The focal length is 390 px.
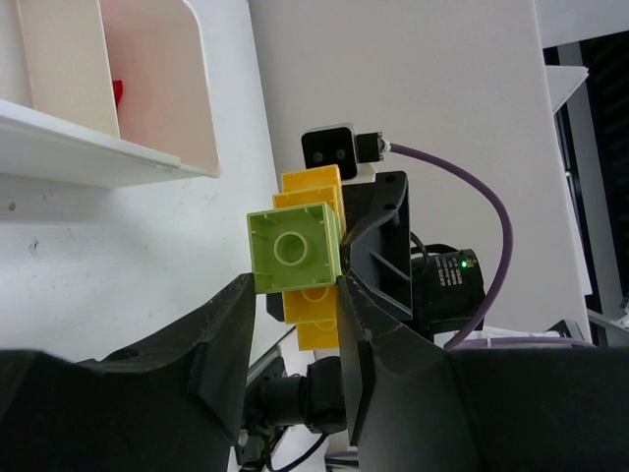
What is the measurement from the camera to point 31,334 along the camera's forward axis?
9.13 inches

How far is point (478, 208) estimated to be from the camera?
734 millimetres

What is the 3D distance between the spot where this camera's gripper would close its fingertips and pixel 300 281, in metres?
0.005

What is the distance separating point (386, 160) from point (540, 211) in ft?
0.988

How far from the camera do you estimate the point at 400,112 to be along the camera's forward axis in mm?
760

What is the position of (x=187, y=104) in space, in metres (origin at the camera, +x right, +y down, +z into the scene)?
(-0.106, -0.112, 0.313)

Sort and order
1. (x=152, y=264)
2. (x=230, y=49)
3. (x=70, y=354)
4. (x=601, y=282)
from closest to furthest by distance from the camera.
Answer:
(x=70, y=354)
(x=152, y=264)
(x=230, y=49)
(x=601, y=282)

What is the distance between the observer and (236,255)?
0.530m

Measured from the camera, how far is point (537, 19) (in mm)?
700

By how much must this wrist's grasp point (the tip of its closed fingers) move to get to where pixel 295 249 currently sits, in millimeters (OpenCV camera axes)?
(-3, -13, 6)

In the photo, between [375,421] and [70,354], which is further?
[70,354]

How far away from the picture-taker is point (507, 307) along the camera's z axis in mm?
726

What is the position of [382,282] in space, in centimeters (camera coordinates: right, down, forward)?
(4.0, 2.5, 23.1)

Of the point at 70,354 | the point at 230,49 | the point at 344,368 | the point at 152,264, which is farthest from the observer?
the point at 230,49

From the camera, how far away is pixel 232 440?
0.105 m

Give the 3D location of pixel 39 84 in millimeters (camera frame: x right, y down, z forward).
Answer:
(-181, -103, 249)

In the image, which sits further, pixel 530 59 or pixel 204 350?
pixel 530 59

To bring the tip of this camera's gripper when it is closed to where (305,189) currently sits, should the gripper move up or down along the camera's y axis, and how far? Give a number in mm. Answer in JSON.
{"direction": "up", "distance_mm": 44}

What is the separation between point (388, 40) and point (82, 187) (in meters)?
0.676

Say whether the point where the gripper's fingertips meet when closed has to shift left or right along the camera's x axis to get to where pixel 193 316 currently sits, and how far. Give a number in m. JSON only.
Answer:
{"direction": "left", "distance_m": 0.027}

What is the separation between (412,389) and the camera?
0.153ft

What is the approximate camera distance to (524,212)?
0.715 m

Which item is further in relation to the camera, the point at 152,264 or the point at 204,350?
the point at 152,264

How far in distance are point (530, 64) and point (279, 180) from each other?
52.6cm

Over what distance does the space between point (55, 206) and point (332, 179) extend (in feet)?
0.649

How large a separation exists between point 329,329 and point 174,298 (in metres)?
0.244

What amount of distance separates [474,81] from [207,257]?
603 millimetres
